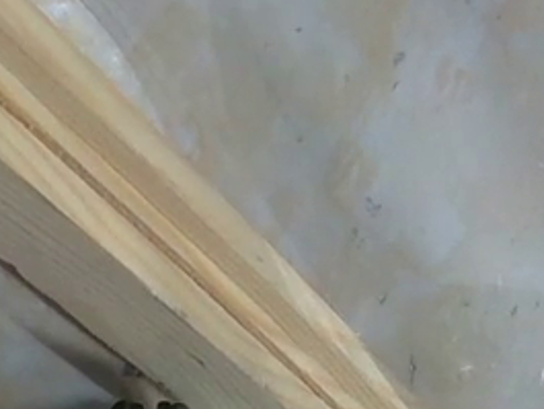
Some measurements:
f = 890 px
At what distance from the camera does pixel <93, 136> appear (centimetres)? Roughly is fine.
13 centimetres

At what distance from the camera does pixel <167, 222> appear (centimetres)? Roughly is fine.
14 centimetres

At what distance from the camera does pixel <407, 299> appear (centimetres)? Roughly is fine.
19 centimetres

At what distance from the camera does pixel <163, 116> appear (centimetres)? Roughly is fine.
15 centimetres

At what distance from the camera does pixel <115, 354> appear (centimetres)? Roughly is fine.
15 centimetres

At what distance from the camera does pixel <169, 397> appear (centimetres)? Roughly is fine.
15 centimetres

